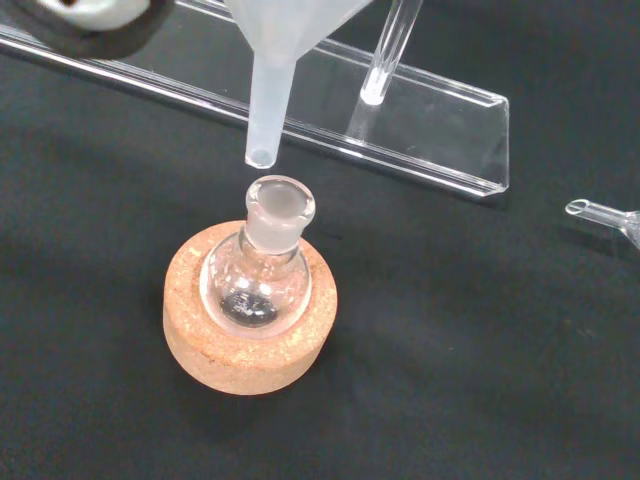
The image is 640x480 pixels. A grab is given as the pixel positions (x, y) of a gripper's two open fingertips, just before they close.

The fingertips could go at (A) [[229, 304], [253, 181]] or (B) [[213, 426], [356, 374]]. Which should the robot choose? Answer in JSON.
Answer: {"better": "A", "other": "slips"}

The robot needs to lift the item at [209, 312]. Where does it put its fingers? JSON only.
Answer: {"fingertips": [[211, 206], [336, 266]]}

